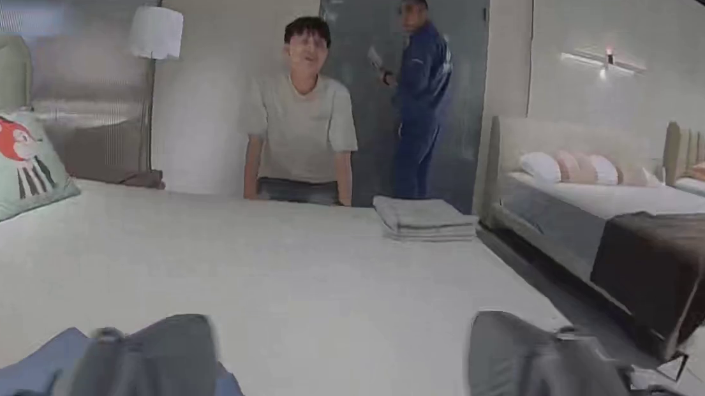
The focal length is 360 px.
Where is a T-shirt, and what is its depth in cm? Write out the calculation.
Location: (300, 129)
Edge pixels: (243, 121), (355, 133)
Span in the image = sqrt((355 - 243)^2 + (133 - 121)^2) = 113 px
True span ≈ 47.0 cm
Depth = focal length * true span / span in the image = 360 * 47.0 / 113 = 149.7 cm
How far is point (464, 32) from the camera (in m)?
2.845
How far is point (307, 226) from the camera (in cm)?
110.4
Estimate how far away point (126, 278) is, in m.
0.619
